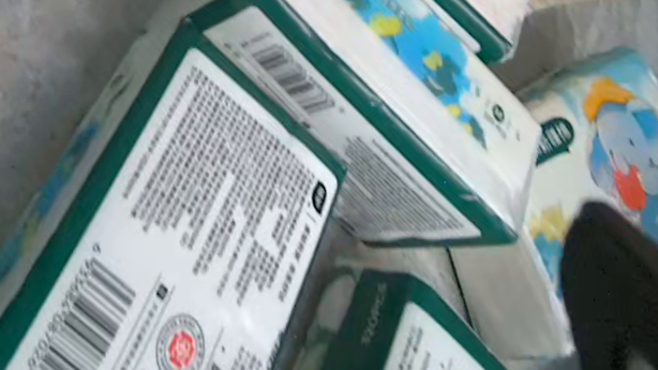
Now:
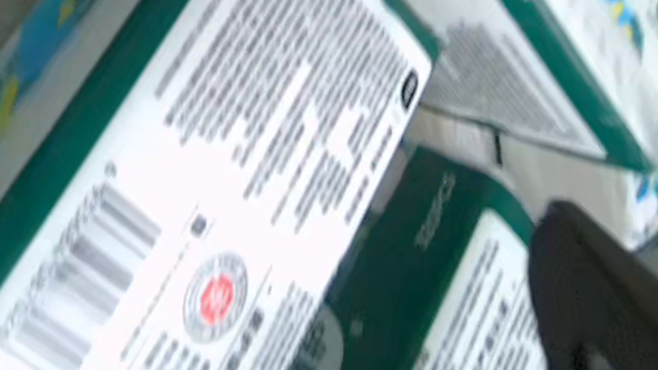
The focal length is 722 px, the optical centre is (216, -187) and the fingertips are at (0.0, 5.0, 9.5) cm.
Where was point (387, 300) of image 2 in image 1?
out of view
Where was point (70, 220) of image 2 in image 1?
[71, 283]
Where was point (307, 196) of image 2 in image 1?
[244, 275]
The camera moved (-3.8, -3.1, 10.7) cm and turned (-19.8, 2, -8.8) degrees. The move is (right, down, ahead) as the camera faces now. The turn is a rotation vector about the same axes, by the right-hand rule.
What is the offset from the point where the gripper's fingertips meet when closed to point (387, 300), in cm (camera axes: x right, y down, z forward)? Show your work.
In image 1: out of view, so can't triangulate
Depth by eye: about 21.4 cm
Right of the camera: about 5.1 cm
Down from the camera: about 13.5 cm
From the fingertips = (right, down, depth) - fingertips = (5.1, 13.5, 21.4) - (0.0, 5.0, 9.5) = (5.1, 8.5, 11.9) cm
Would the fingertips close on that exact spot? no
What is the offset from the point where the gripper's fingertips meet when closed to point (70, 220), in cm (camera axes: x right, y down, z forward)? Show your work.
In image 1: (71, 283)
Lens distortion: small
Corrected for the turn = (71, 283) rotated by (19.8, -2, 8.8) degrees = (22, -38)
Parallax in y = -38 - 220 = -258 px
Pixels from centre = -38 - (-187) = 149 px
Depth = (focal length * move down - pixels from centre * move ahead) / parallax = (722 * (-3.1) - 149 * 10.7) / (-258) = (-2238.2 - 1594.3) / (-258) = -3832.5 / (-258) = 14.9 cm
Right of the camera: about -3.0 cm
Down from the camera: about 7.9 cm
From the fingertips = (right, down, depth) - fingertips = (-3.0, 7.9, 14.9) - (0.0, 5.0, 9.5) = (-3.0, 2.9, 5.4) cm
Would the fingertips close on that exact spot? no
